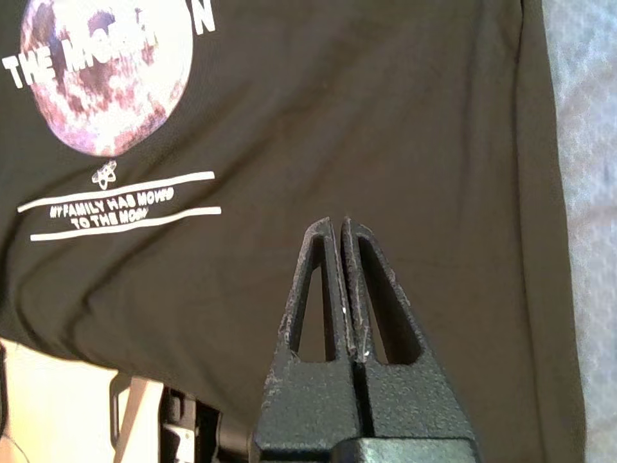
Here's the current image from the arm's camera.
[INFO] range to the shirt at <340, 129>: 8.6 inches.
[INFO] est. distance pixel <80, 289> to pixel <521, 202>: 11.4 inches.
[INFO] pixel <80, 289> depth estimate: 11.6 inches.
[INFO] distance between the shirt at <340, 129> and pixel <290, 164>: 1.3 inches.
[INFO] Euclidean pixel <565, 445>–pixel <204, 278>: 8.5 inches.
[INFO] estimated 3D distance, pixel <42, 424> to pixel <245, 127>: 55.4 inches.
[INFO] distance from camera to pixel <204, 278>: 10.2 inches.
